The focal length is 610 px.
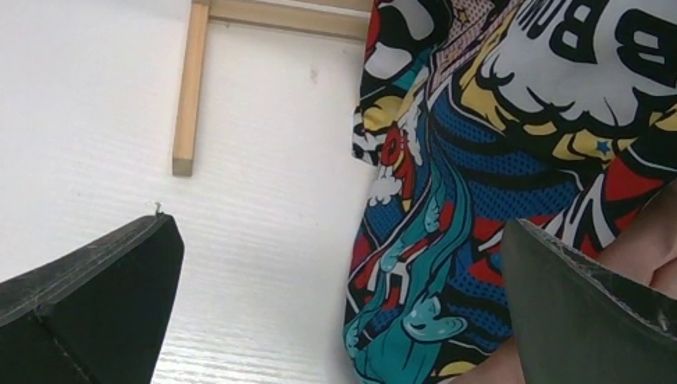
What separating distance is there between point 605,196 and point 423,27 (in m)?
0.257

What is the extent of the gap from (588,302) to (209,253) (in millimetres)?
301

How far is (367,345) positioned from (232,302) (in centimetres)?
8.7

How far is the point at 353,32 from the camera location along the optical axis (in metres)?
0.462

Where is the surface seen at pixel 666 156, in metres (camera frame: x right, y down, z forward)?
(0.095, -0.010, 0.170)

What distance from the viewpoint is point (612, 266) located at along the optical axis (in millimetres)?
212

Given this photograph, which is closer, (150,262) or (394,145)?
(150,262)

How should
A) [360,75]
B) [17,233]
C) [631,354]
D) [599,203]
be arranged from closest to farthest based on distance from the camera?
1. [631,354]
2. [599,203]
3. [17,233]
4. [360,75]

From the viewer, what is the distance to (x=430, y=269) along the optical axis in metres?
0.295

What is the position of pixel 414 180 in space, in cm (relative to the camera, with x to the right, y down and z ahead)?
(4.4, -0.7, 34.4)

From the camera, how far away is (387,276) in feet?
1.075

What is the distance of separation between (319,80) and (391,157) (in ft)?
0.313

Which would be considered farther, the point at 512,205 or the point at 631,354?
the point at 512,205

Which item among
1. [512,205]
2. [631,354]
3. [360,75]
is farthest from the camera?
[360,75]

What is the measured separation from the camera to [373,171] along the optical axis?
1.384ft

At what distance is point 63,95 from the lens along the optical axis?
0.387 meters

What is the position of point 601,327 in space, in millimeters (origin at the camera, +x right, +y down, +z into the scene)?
(38, 19, 86)

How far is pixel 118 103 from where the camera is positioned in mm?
395

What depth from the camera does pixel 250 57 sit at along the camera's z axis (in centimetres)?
43.8

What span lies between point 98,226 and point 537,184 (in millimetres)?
252

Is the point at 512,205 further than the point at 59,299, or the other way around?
the point at 512,205

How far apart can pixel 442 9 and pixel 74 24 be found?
253 millimetres

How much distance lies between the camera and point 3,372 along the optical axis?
0.263 feet
